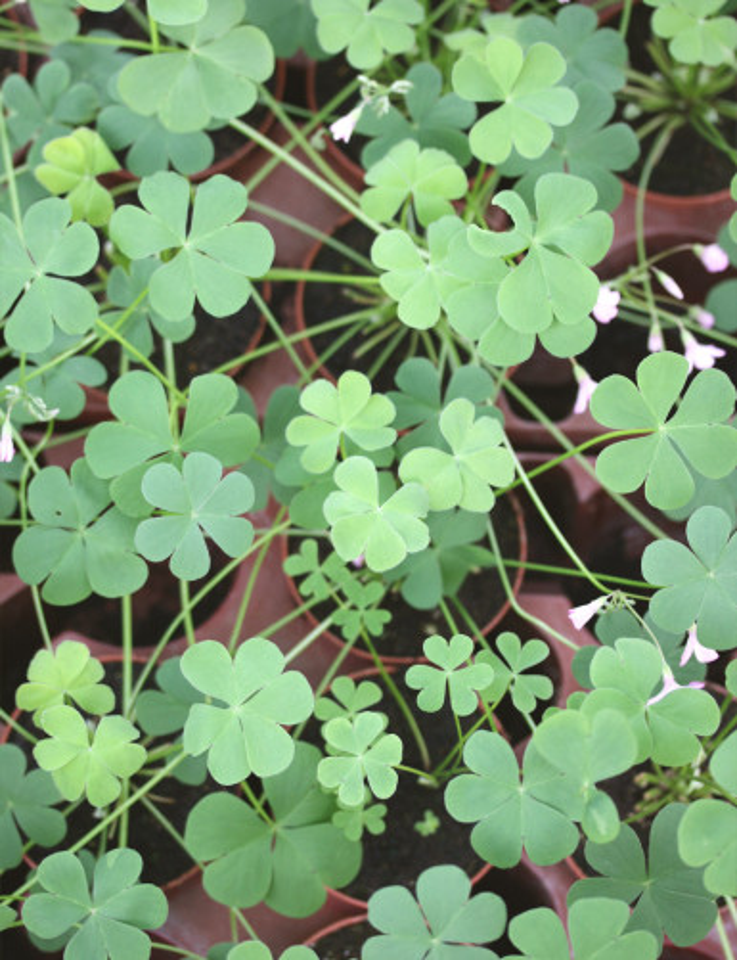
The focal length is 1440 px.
When the plastic nursery pot at pixel (x=433, y=616) and the clover-shaped leaf at pixel (x=274, y=844) are compared by distance to the camera, the closer is the clover-shaped leaf.
Measured across, the clover-shaped leaf at pixel (x=274, y=844) comes to 5.8 centimetres.
